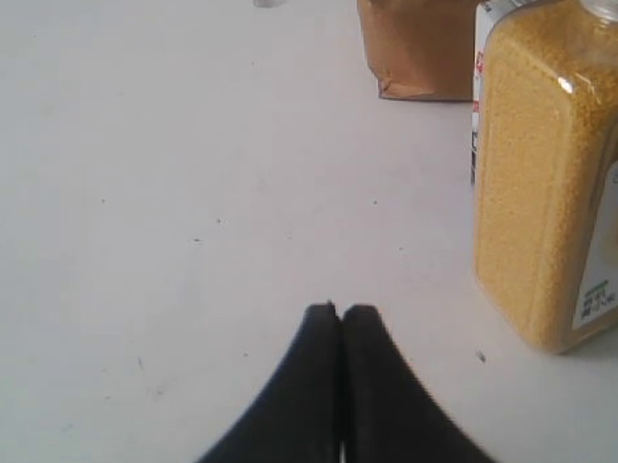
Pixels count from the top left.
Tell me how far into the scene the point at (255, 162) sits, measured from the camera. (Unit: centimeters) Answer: 33 cm
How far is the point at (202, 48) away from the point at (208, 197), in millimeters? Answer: 151 mm
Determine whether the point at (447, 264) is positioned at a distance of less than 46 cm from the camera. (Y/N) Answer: Y
